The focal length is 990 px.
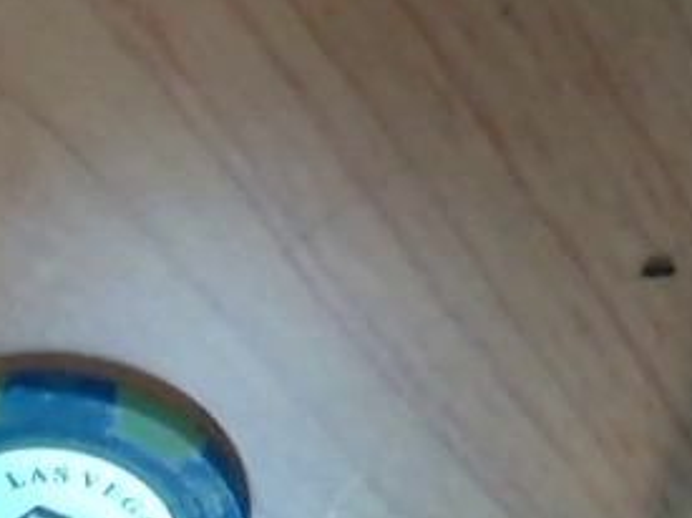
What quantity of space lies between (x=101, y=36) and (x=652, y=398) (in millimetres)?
61

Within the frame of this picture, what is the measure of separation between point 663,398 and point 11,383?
61mm

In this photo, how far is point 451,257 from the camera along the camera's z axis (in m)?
0.087

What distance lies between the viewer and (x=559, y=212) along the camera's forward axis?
86 millimetres

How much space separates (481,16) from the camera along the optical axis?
7.7 centimetres

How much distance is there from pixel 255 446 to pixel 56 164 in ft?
0.112

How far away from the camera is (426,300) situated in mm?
89

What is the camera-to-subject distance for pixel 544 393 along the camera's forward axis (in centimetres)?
9.5

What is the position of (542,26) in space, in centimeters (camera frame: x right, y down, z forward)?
(1.5, -1.8, 7.8)

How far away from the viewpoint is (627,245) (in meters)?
0.088

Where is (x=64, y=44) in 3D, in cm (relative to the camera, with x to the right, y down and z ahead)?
(-2.2, -1.7, 7.5)

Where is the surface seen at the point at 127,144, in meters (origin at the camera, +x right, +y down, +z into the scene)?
(-0.018, -0.009, 0.080)

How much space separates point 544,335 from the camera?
0.092 metres

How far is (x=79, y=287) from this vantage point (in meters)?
0.086

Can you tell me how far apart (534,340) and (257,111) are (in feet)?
0.110

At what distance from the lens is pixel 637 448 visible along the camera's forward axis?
0.327ft

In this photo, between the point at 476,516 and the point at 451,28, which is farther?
the point at 476,516
